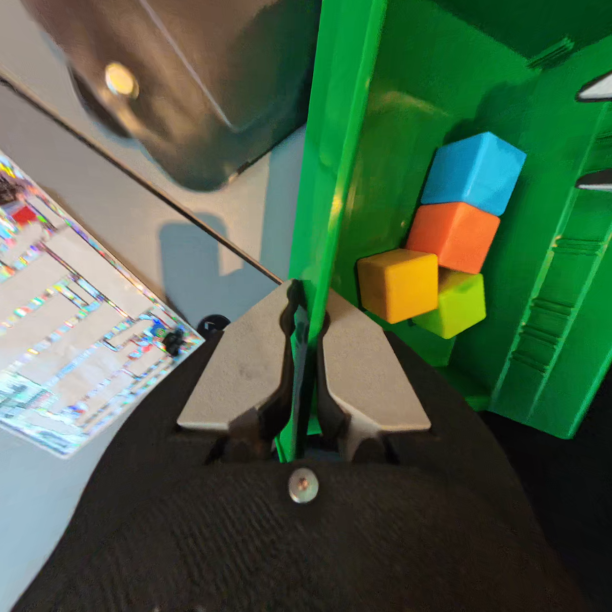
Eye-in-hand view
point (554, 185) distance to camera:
0.19m
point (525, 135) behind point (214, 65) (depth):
0.07m
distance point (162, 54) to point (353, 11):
0.09m
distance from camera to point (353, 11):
0.09m
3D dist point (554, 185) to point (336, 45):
0.20m
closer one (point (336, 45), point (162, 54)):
point (336, 45)
